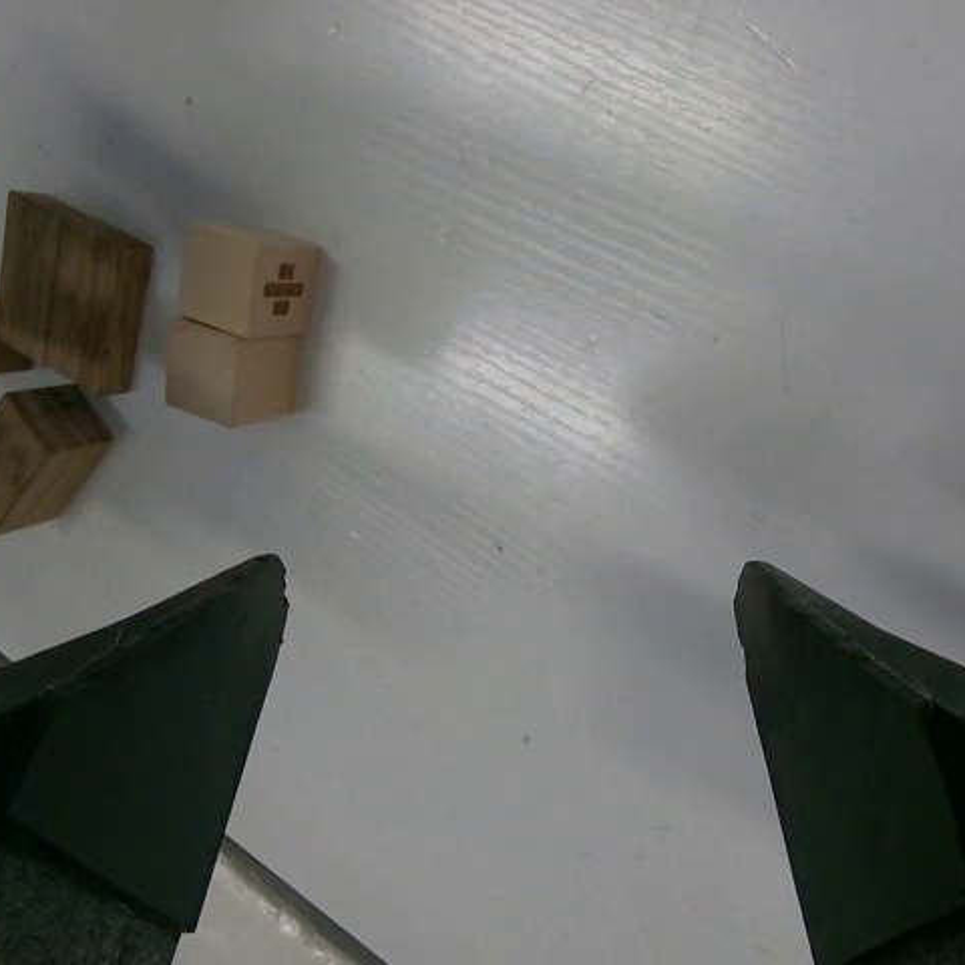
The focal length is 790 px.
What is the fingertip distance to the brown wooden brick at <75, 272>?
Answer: 23.2 centimeters.
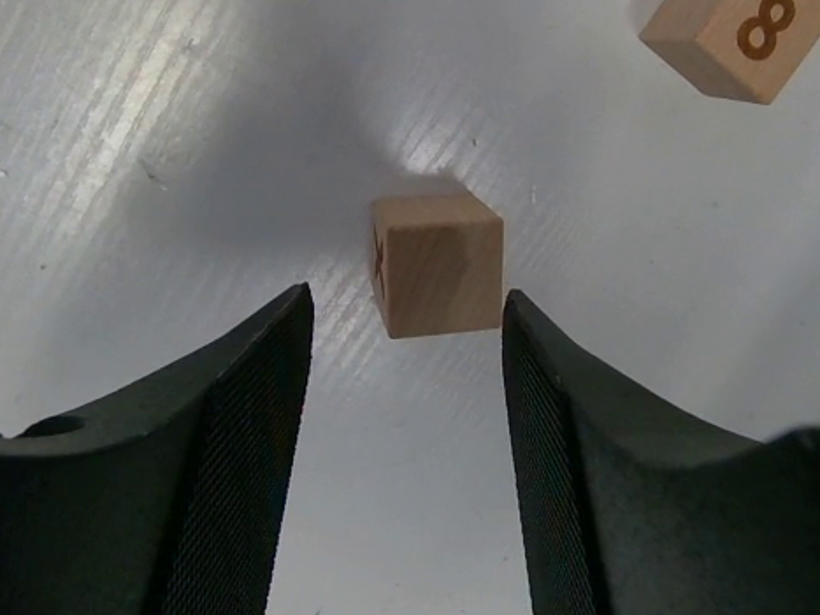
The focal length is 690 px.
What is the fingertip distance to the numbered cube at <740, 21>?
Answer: 10.9 centimeters.
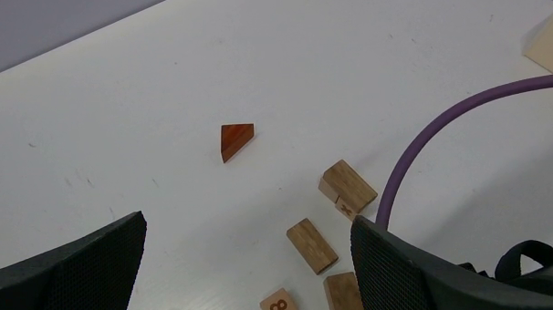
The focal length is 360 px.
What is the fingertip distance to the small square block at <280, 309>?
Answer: 24.5 centimeters.
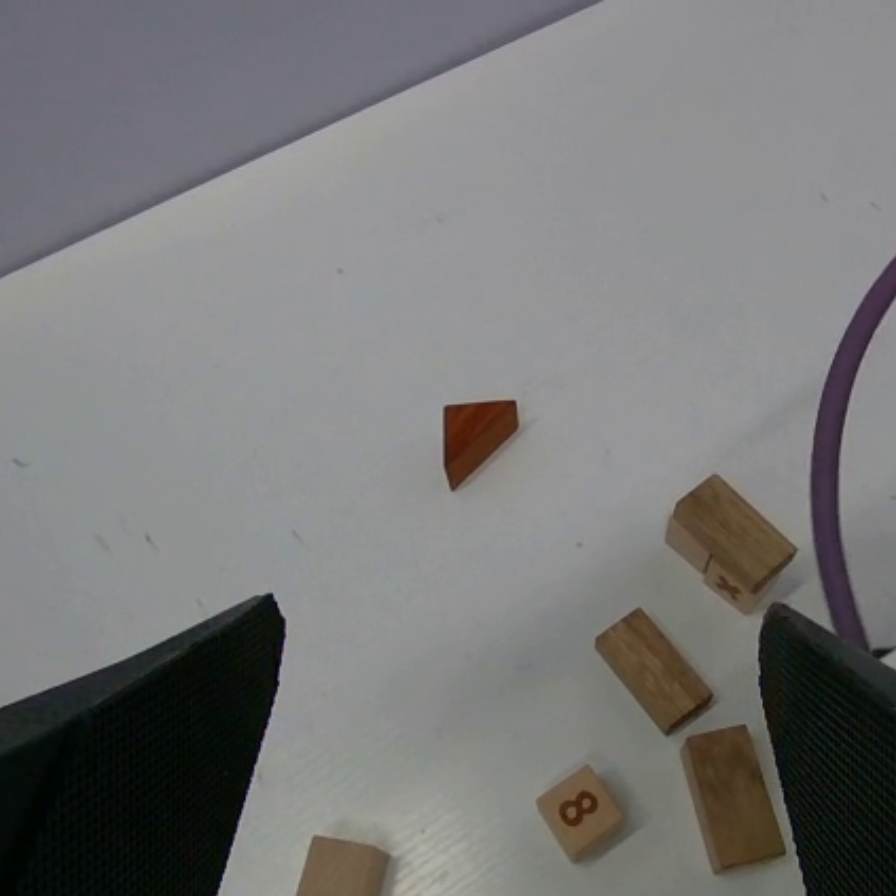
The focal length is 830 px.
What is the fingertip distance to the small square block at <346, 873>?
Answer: 27.1 centimeters.
